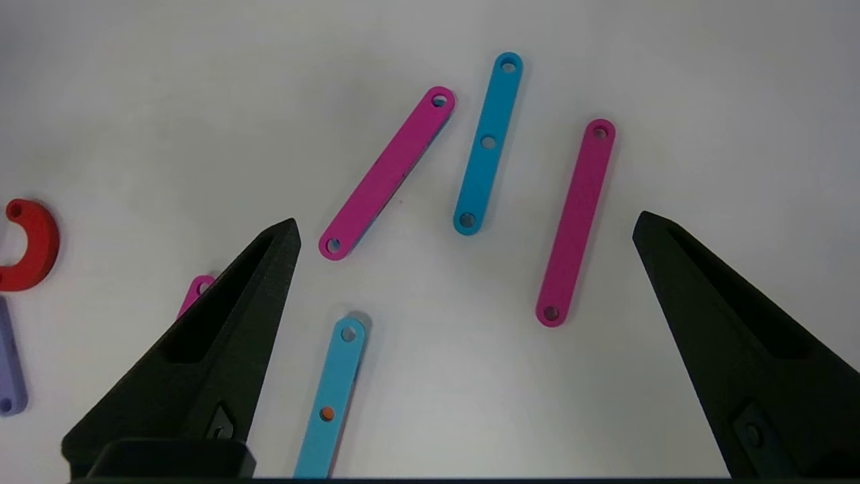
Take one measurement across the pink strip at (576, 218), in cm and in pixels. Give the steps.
Physical size: about 12.8 cm
Endpoints: (547, 326), (604, 119)
Size in the image = sqrt((604 - 547)^2 + (326 - 119)^2) = 215 px
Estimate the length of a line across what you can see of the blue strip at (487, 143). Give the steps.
Physical size: about 11.9 cm
Endpoints: (463, 234), (512, 52)
Size in the image = sqrt((512 - 463)^2 + (234 - 52)^2) = 188 px
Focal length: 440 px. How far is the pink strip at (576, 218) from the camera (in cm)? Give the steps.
Distance from the camera = focal length * physical size / size in the image = 440 * 12.8 / 215 = 26.2 cm
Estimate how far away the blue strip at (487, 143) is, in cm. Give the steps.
Distance from the camera = focal length * physical size / size in the image = 440 * 11.9 / 188 = 27.9 cm
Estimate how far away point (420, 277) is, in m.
0.275
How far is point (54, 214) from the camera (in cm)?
31.9
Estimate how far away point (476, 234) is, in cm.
27.3
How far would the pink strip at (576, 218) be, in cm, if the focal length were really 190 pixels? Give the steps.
Distance from the camera = focal length * physical size / size in the image = 190 * 12.8 / 215 = 11.3 cm
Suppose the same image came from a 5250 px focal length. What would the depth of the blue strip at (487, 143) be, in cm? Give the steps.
Distance from the camera = focal length * physical size / size in the image = 5250 * 11.9 / 188 = 332.3 cm
